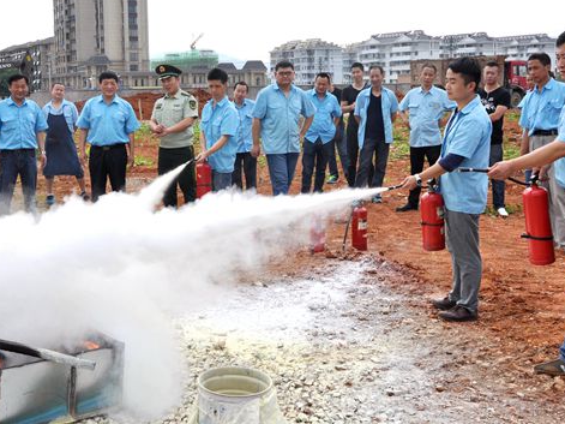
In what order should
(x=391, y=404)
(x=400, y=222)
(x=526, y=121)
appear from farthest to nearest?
(x=400, y=222), (x=526, y=121), (x=391, y=404)

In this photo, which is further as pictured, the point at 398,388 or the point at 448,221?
the point at 448,221

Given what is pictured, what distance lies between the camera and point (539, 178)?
714 centimetres

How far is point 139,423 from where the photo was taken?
4.05m

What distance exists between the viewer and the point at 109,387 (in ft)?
13.4

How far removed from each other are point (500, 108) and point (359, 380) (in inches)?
257

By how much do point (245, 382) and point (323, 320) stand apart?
85.9 inches

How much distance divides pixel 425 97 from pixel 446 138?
4967 millimetres

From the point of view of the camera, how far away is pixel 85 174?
17299 millimetres

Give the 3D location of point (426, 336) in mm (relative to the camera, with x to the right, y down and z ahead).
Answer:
(1311, 1137, 5633)

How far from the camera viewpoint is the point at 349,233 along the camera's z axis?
31.6 ft

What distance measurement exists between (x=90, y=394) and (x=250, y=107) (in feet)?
25.7

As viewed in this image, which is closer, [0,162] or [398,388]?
[398,388]

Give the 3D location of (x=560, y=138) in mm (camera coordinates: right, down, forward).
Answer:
(2020, -532, 4505)

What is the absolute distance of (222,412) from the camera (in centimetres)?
352

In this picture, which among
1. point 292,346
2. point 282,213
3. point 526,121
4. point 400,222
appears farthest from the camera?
point 400,222

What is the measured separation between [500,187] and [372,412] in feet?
26.0

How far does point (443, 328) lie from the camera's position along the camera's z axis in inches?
229

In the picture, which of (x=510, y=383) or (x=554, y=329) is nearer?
(x=510, y=383)

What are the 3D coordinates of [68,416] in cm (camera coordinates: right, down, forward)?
(-138, 132, 393)

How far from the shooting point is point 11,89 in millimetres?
9486

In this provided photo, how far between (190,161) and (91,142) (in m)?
1.64

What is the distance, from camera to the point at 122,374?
4.14 meters
